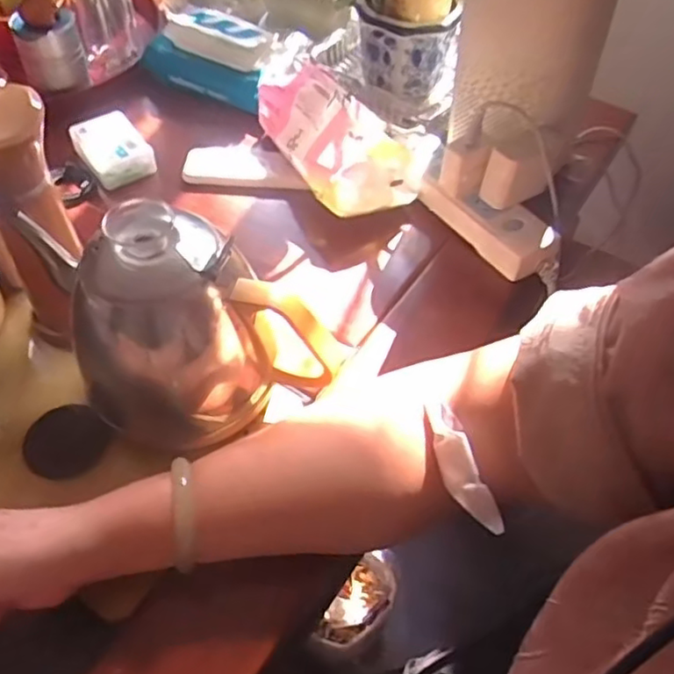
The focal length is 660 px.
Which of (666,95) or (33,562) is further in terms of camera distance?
(666,95)

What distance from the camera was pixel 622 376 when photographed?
298 millimetres

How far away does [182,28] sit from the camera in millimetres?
705

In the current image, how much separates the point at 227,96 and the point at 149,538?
1.655 feet

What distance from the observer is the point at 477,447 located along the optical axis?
14.29 inches

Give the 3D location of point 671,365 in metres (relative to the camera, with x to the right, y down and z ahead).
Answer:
(0.145, 0.012, 0.284)

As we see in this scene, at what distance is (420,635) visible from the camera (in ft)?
3.395

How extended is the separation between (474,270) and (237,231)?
21.2 cm

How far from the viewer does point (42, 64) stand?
2.224 ft

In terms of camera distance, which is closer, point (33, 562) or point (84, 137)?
point (33, 562)

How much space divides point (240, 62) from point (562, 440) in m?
0.575

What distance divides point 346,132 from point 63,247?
0.259 m

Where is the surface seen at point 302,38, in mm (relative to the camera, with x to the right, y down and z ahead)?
(-38, -326, 715)

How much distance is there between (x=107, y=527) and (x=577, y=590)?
24.6cm

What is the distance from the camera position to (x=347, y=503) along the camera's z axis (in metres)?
0.383

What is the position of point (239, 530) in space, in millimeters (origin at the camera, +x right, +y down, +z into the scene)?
(-56, 111, 375)

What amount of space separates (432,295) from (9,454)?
1.141ft

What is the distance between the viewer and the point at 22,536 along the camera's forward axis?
0.348 m

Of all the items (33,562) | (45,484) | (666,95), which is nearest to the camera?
(33,562)

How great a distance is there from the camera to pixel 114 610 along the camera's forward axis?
0.394m

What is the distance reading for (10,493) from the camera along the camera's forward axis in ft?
1.439

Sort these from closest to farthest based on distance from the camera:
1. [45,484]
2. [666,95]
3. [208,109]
1. [45,484]
2. [208,109]
3. [666,95]

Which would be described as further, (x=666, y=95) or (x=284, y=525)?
(x=666, y=95)
